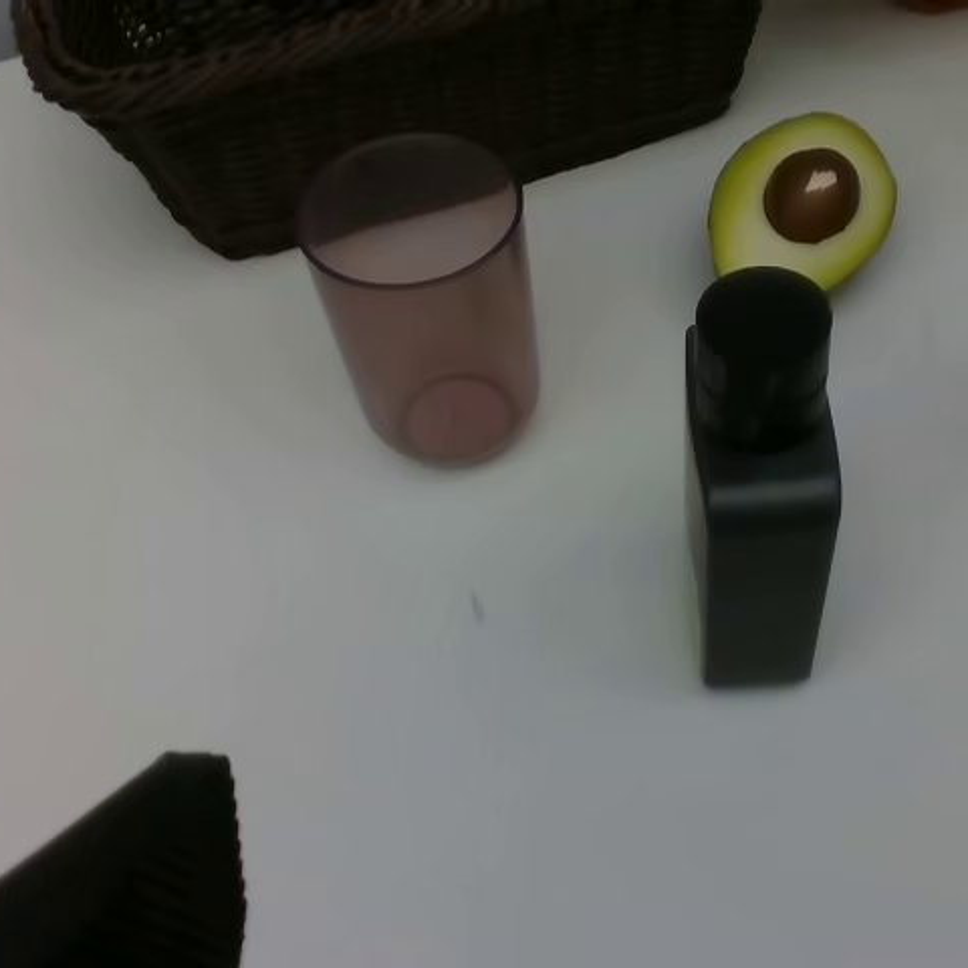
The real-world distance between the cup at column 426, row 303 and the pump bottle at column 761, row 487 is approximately 12 centimeters.
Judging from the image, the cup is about 11 centimeters long.
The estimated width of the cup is 6 centimeters.
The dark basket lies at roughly 45 centimeters from the camera.
